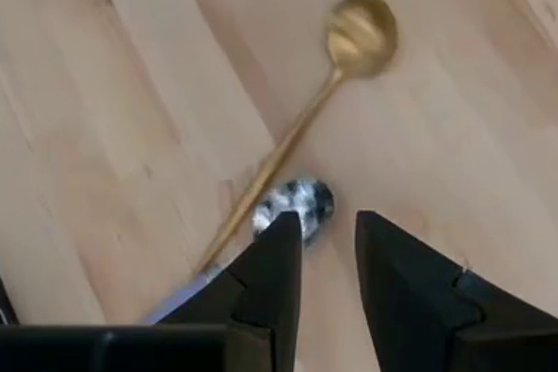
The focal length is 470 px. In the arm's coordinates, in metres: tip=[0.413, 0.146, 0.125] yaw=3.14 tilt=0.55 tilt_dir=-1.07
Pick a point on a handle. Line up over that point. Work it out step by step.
Handle: at (272, 164)
Spot straight below the gripper: (387, 216)
Gap right in the image ≈ -0.058 m
Gap up in the image ≈ 0.026 m
Image right, in the arm's axes = (cos(yaw), sin(yaw)) = (cos(3.14), sin(3.14)) = (-1.000, 0.002)
Image up, in the arm's axes = (-sin(yaw), cos(yaw)) = (-0.002, -1.000)
Move = gap right * image right + gap up * image up = -0.058 * (-1.000, 0.002) + 0.026 * (-0.002, -1.000) = (0.058, -0.026) m
New position = tip + move = (0.413, 0.146) + (0.058, -0.026) = (0.471, 0.120) m
Distance to move = sqrt(0.058^2 + (-0.026)^2) = 0.064 m
Lined up before the move (within 0.02 m)? 0.064 >= 0.02, so no
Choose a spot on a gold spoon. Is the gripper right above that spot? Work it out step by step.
Gold spoon: at (362, 38)
Spot straight below the gripper: (387, 216)
Gap right in the image ≈ -0.009 m
Gap up in the image ≈ 0.086 m
Image right, in the arm's axes = (cos(yaw), sin(yaw)) = (cos(3.14), sin(3.14)) = (-1.000, 0.002)
Image up, in the arm's axes = (-sin(yaw), cos(yaw)) = (-0.002, -1.000)
Move = gap right * image right + gap up * image up = -0.009 * (-1.000, 0.002) + 0.086 * (-0.002, -1.000) = (0.009, -0.086) m
New position = tip + move = (0.413, 0.146) + (0.009, -0.086) = (0.422, 0.060) m
Distance to move = sqrt(0.009^2 + (-0.086)^2) = 0.086 m
Lined up (within 0.02 m)? 0.086 >= 0.02, so no
